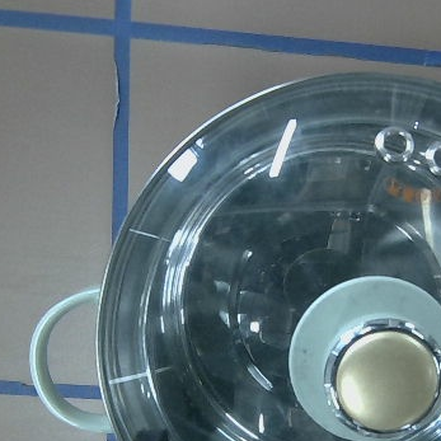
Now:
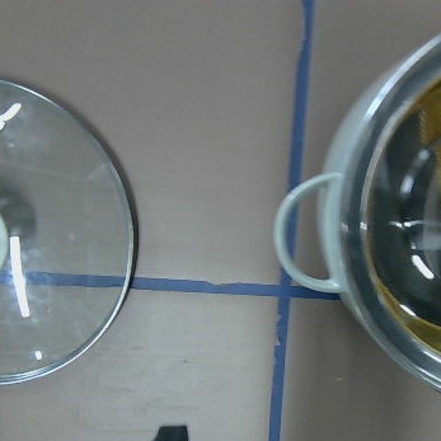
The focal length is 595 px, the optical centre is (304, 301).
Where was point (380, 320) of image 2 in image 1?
out of view
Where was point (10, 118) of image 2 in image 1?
out of view
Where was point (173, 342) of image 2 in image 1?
out of view
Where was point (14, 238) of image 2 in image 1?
out of view
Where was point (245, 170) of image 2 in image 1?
[62, 255]
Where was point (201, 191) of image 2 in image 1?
[11, 279]
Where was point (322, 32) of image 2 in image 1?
[141, 97]
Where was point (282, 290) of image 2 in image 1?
hidden
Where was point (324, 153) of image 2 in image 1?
hidden
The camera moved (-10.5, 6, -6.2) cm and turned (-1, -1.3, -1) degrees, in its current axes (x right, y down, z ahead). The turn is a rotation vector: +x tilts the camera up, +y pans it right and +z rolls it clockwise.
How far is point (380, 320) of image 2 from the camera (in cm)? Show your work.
In image 1: out of view, so can't triangulate
Depth by eye ≈ 34.6 cm
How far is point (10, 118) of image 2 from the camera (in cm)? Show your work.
In image 1: out of view, so can't triangulate
Depth by eye ≈ 44.4 cm
